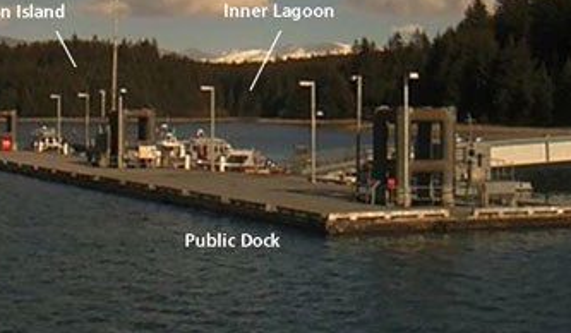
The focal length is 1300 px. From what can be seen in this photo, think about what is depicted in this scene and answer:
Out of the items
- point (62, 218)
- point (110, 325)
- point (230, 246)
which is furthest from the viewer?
point (62, 218)

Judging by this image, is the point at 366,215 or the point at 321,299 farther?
the point at 366,215

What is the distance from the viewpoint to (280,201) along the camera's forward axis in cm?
7167

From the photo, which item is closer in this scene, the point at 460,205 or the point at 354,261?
the point at 354,261

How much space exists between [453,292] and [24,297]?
51.1ft

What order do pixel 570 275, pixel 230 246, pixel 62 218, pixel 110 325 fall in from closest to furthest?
pixel 110 325 → pixel 570 275 → pixel 230 246 → pixel 62 218

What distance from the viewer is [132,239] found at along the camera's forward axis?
6449 cm

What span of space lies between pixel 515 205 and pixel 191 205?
20.4m

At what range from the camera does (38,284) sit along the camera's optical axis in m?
50.3

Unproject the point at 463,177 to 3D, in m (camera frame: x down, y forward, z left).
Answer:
(0.62, 74.09, -10.07)

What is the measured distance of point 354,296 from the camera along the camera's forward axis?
46.8 m

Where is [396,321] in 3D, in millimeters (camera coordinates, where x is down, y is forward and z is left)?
(4998, 42196, -3580)

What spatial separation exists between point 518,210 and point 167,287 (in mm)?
23753

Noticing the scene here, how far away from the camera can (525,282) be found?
164ft

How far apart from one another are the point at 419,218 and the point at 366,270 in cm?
1223

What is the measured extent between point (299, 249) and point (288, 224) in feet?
25.9

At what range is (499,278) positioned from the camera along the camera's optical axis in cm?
5060

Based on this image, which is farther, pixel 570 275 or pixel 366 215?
pixel 366 215

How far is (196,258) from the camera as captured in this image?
5694 cm

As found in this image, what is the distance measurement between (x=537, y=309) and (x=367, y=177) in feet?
104

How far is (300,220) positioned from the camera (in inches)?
2576

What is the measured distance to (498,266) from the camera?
176 ft

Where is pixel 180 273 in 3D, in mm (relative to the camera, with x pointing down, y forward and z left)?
(4348, 52550, 4243)
